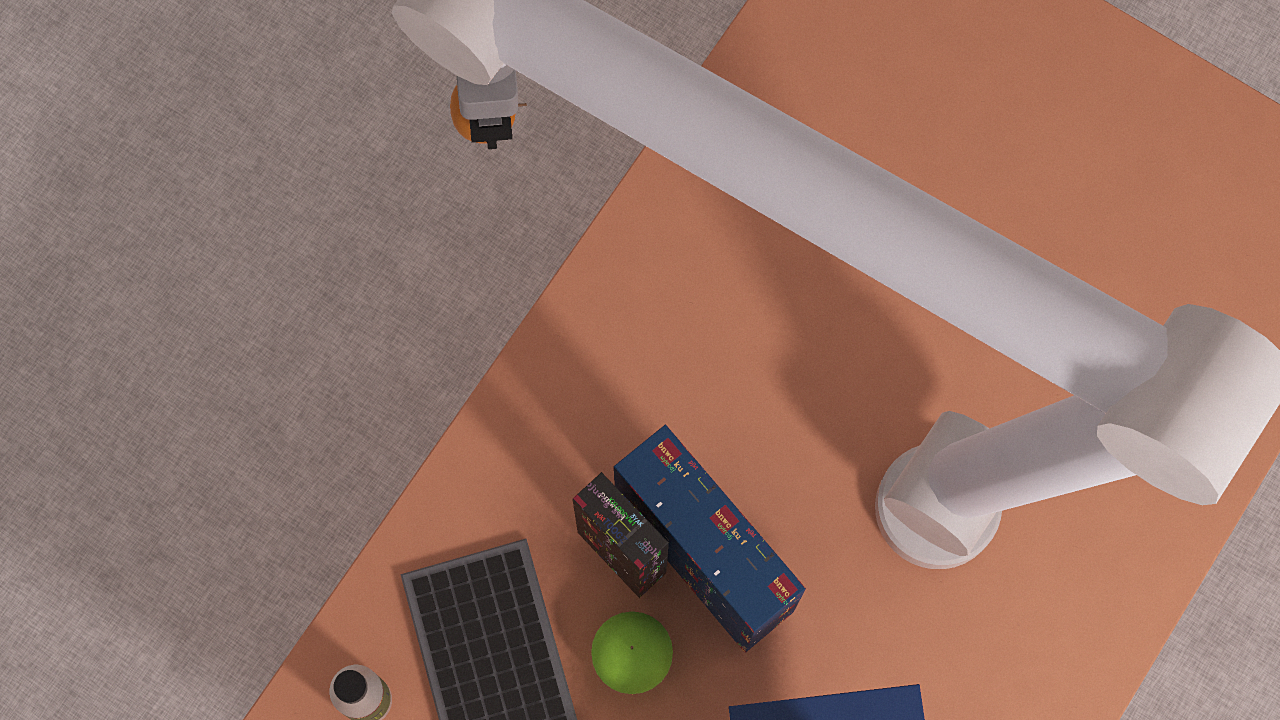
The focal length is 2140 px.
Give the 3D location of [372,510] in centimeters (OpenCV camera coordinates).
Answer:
(-34.8, 19.6, 278.3)

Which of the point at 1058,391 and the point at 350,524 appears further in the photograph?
the point at 350,524

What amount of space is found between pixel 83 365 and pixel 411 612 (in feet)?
2.980

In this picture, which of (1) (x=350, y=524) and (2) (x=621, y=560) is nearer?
(2) (x=621, y=560)

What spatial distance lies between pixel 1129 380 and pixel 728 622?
708 millimetres

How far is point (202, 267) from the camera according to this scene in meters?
2.865

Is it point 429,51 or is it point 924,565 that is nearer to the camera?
point 429,51

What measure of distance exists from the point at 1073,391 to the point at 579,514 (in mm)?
657

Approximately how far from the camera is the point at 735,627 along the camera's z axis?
80.72 inches

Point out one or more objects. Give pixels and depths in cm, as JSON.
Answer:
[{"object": "bottle", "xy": [360, 693], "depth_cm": 197.9}]

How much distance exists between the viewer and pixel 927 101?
226.9 centimetres

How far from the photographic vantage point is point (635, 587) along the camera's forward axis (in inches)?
82.34

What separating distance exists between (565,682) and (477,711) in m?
0.090

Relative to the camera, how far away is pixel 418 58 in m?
2.940

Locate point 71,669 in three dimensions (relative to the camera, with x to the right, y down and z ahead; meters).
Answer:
(-0.725, 0.395, 2.731)

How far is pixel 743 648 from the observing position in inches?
82.98

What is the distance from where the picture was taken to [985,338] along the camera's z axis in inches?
59.18

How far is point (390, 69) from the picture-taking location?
2.936 m
